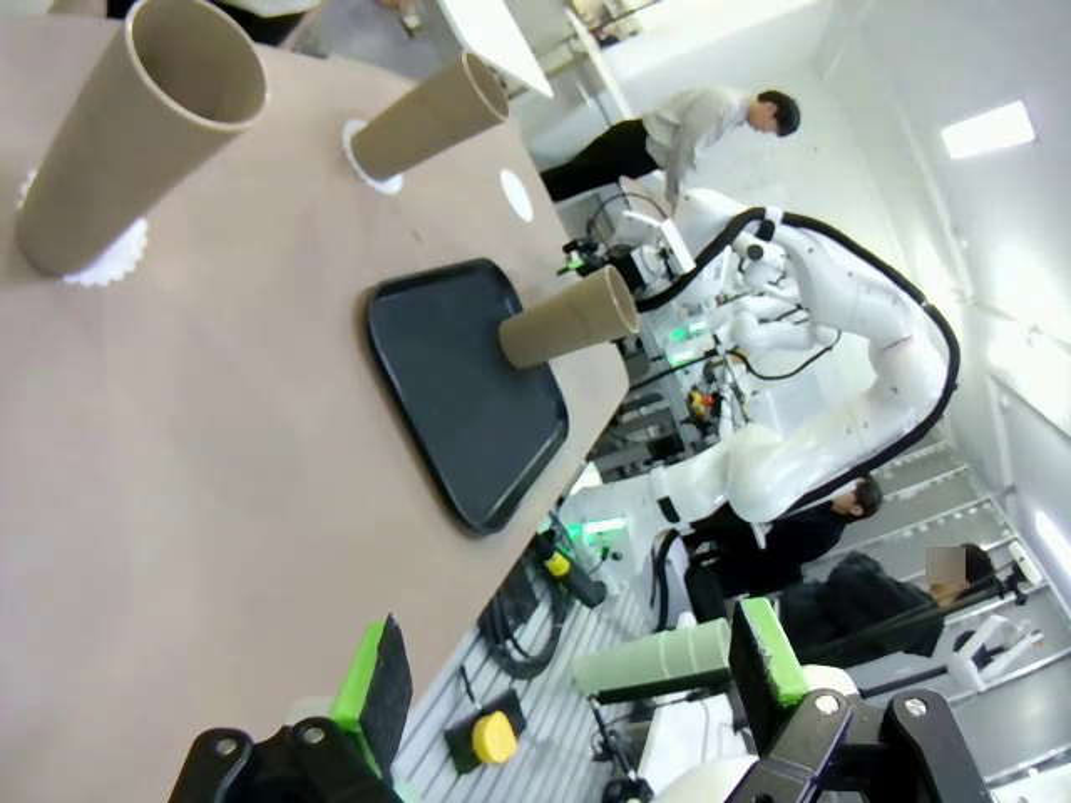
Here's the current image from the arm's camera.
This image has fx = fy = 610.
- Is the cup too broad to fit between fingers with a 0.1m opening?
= no
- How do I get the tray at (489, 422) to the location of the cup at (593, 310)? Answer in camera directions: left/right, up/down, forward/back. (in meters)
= right: 0.116; up: 0.127; forward: 0.016
